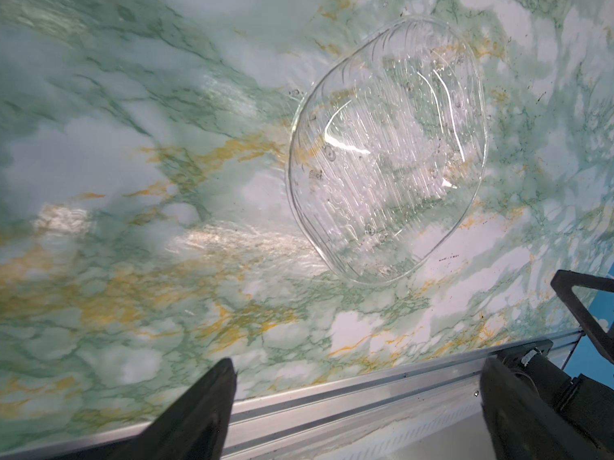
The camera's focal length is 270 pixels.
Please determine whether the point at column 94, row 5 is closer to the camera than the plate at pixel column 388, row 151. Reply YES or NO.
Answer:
YES.
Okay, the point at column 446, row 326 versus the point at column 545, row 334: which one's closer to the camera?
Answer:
point at column 446, row 326
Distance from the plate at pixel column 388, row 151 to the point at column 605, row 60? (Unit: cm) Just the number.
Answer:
28.9
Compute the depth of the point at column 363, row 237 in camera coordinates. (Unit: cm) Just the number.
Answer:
19.3
